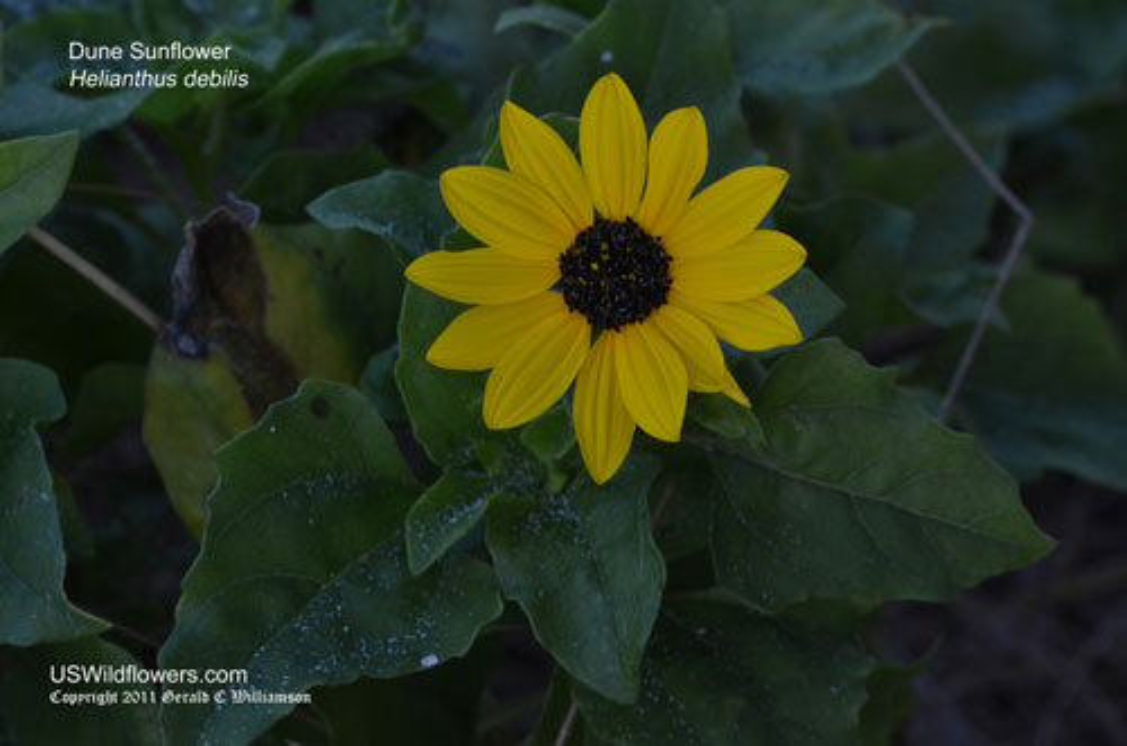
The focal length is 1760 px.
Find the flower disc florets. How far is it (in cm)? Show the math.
Pixel: (614, 273)
Edge pixels: (562, 278), (668, 269)
Apparent size = √((668 - 562)² + (278 - 269)²) = 106 px
True size ≈ 1.9 cm
Distance = focal length × true size / apparent size = 1760 × 1.9 / 106 = 31.5 cm
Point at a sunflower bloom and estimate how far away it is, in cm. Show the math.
Pixel: (609, 273)
Edge pixels: (429, 350), (790, 237)
Apparent size = √((790 - 429)² + (350 - 237)²) = 378 px
True size ≈ 6.5 cm
Distance = focal length × true size / apparent size = 1760 × 6.5 / 378 = 30.3 cm
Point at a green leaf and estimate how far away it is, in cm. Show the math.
Pixel: (862, 494)
Edge pixels: (717, 458), (1051, 544)
Apparent size = √((1051 - 717)² + (544 - 458)²) = 345 px
True size ≈ 6.6 cm
Distance = focal length × true size / apparent size = 1760 × 6.6 / 345 = 33.7 cm
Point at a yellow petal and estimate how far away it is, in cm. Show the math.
Pixel: (600, 413)
Edge pixels: (598, 339), (602, 483)
Apparent size = √((602 - 598)² + (483 - 339)²) = 144 px
True size ≈ 2.5 cm
Distance = focal length × true size / apparent size = 1760 × 2.5 / 144 = 30.6 cm
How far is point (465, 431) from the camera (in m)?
0.34
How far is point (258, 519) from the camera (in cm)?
32.7
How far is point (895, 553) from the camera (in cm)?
33.5
